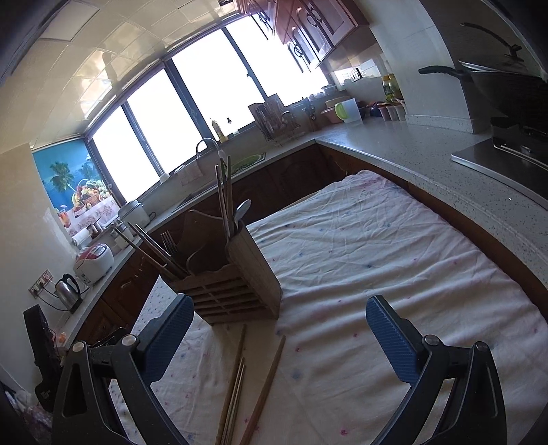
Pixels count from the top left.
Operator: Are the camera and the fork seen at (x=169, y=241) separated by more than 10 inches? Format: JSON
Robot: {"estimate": true}
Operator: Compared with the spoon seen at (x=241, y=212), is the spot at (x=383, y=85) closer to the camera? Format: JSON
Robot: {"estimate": false}
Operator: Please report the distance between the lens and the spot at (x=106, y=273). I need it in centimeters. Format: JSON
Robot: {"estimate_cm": 105.1}
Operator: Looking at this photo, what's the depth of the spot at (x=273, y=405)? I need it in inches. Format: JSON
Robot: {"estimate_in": 7.2}
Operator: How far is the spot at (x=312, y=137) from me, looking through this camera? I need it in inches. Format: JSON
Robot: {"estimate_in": 51.0}
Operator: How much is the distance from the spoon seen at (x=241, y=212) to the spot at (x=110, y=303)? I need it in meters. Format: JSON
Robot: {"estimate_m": 1.190}
